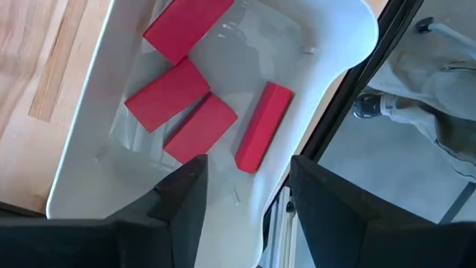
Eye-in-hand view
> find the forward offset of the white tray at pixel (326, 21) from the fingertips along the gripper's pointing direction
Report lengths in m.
Looks like 0.097 m.
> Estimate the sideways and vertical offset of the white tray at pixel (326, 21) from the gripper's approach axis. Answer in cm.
Move 5.5 cm right and 5.8 cm up.
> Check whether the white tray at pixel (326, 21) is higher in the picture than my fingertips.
Yes.
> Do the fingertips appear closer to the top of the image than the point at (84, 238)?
Yes.
